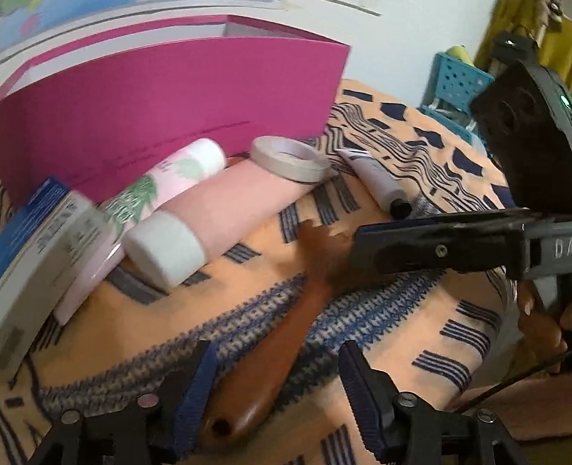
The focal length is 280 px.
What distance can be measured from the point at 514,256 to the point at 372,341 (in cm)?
8.5

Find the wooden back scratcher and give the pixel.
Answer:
(272, 341)

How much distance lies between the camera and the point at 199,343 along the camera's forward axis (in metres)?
0.101

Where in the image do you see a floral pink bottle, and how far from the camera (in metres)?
(168,178), 0.159 metres

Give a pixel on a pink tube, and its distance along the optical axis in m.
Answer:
(213, 215), 0.143 m

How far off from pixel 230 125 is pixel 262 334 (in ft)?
0.529

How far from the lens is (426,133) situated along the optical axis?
374mm

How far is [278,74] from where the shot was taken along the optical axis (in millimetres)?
197

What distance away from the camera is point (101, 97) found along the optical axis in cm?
12.7

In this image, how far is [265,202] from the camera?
0.551 ft

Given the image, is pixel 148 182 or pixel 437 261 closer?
pixel 437 261

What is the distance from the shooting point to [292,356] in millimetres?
109

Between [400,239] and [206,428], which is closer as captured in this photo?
[206,428]

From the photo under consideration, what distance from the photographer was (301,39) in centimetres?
18.2

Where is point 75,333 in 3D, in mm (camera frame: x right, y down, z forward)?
(-109, 47, 106)

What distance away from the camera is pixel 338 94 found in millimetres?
420

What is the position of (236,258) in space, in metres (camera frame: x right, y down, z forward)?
(-0.028, 0.014, 0.157)

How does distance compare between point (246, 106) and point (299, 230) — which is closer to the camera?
point (299, 230)

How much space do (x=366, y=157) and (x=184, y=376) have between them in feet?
0.754

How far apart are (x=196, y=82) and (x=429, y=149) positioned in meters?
0.279
